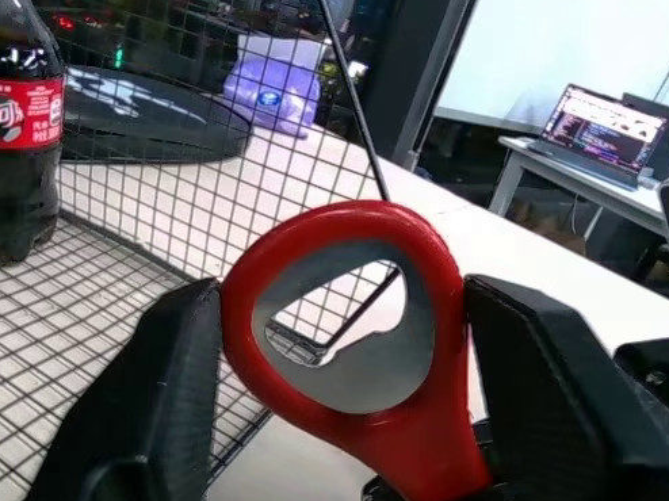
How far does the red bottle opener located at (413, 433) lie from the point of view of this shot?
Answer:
Approximately 10.9 centimetres.
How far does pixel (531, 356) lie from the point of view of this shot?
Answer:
Approximately 7.4 centimetres.
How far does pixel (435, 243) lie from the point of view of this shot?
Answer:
Approximately 9.7 centimetres.
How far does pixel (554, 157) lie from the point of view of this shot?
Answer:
Approximately 144.1 centimetres.
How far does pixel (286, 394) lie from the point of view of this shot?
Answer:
Approximately 10.2 centimetres.
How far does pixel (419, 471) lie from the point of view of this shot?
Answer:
Approximately 11.0 centimetres.
